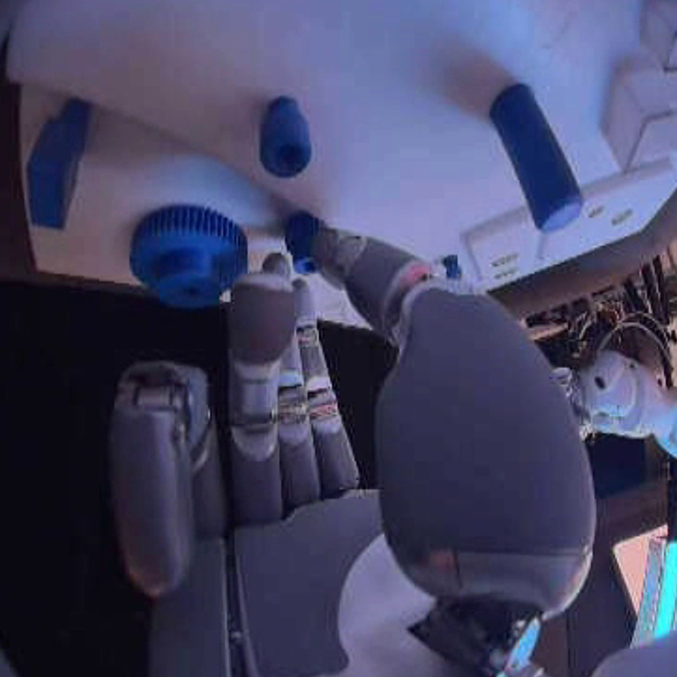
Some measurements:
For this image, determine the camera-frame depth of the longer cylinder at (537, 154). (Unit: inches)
2.1 in
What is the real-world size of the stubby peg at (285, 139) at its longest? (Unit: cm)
1.9 cm
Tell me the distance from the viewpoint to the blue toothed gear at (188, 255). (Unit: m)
0.095 m
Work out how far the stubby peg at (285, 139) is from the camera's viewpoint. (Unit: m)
0.050 m
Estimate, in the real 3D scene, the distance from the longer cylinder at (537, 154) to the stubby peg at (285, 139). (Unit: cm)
6.8 cm
